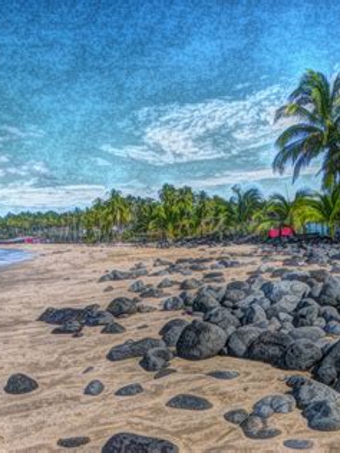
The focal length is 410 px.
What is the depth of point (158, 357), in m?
3.826
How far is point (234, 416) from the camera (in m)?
2.763
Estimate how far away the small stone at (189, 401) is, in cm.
301.4
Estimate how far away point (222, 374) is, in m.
3.469
